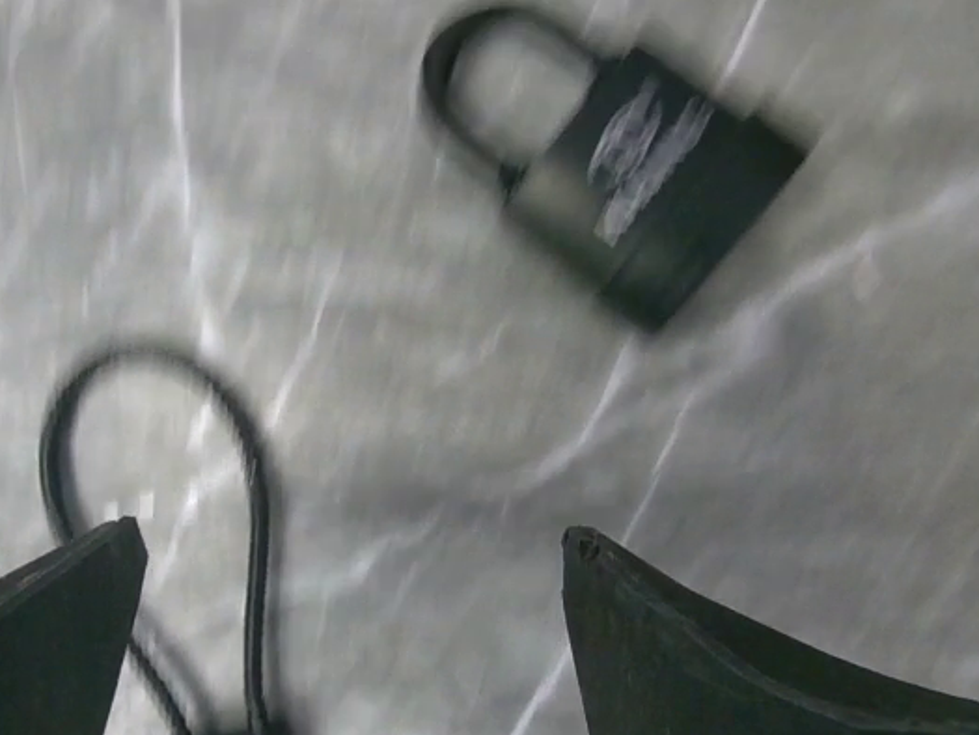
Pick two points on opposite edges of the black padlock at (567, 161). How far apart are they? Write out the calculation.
Actual size: about 4.7 cm
Opposite edges: (519, 218), (656, 58)
Size in pixels = sqrt((656 - 519)^2 + (218 - 58)^2) = 211 px
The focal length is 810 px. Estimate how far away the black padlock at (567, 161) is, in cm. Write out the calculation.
Distance from the camera = focal length * actual size / size in pixels = 810 * 4.7 / 211 = 18.0 cm
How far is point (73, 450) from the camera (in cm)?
22.3
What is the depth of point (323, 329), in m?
0.215
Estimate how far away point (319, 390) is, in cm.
21.6
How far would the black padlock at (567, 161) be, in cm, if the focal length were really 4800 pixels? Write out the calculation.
Distance from the camera = focal length * actual size / size in pixels = 4800 * 4.7 / 211 = 106.9 cm
